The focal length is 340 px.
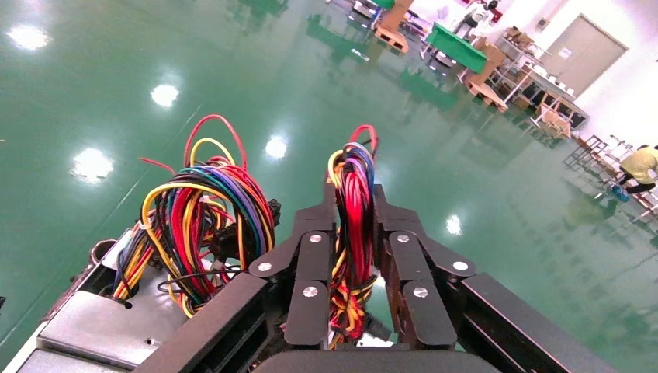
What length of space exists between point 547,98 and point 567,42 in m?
0.967

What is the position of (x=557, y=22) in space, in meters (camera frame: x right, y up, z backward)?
(3.382, 2.494, -5.001)

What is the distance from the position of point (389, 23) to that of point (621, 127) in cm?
352.4

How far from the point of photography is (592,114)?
5.041 metres

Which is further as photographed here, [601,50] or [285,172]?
[601,50]

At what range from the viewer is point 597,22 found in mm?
4844

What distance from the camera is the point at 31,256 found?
98.0cm

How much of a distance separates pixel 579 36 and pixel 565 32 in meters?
0.205

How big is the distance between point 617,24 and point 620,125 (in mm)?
1459

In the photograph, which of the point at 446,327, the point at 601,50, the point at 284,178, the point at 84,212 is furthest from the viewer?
the point at 601,50

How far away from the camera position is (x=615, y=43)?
15.946 ft

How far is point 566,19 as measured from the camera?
4.952m

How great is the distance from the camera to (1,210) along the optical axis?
103.5 cm

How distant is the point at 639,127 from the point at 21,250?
6.162 m

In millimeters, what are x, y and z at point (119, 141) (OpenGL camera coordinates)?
(-878, 201, -1399)

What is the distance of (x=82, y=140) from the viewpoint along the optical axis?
52.37 inches

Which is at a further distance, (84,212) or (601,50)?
(601,50)

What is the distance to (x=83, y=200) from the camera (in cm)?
116.2

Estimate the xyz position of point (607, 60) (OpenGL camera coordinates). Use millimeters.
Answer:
(4117, 1930, -4981)

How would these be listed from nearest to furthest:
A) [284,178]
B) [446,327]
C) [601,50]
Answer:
[446,327] < [284,178] < [601,50]

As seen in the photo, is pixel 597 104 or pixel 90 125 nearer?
pixel 90 125

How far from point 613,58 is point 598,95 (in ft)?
1.798

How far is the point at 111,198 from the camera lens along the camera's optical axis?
120.9 cm
